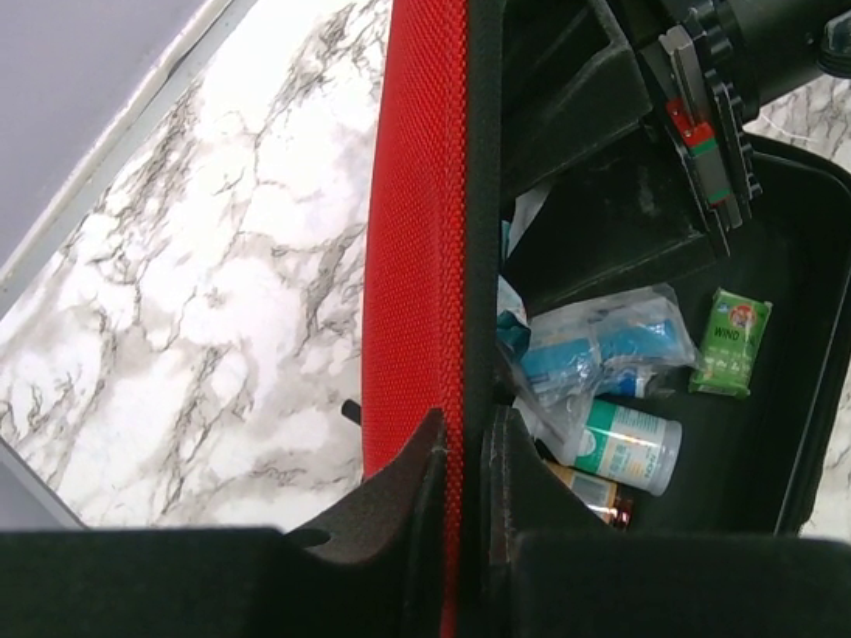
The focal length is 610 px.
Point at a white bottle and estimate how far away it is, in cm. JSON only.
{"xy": [629, 447], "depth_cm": 34.8}
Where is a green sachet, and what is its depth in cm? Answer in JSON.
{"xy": [736, 323], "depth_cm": 36.6}
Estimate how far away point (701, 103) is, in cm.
16.2
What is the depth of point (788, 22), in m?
0.167
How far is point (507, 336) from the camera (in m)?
0.364
